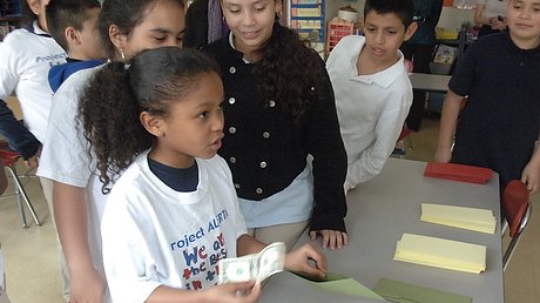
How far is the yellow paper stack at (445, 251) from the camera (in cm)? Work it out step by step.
Opposite edges: (396, 246), (486, 261)
Real size ≈ 25.7 cm
Apparent size = √((486 - 396)² + (261 - 246)²) = 91 px
Focal length ≈ 510 px
Depth = focal length × real size / apparent size = 510 × 25.7 / 91 = 144.0 cm
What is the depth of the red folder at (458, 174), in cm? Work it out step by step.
Opposite edges: (425, 168), (492, 177)
Real size ≈ 26.5 cm
Apparent size = √((492 - 425)² + (177 - 168)²) = 68 px
Depth = focal length × real size / apparent size = 510 × 26.5 / 68 = 198.8 cm
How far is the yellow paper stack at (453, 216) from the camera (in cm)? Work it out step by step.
Opposite edges: (421, 210), (496, 223)
Real size ≈ 24.7 cm
Apparent size = √((496 - 421)² + (223 - 210)²) = 76 px
Depth = focal length × real size / apparent size = 510 × 24.7 / 76 = 165.8 cm
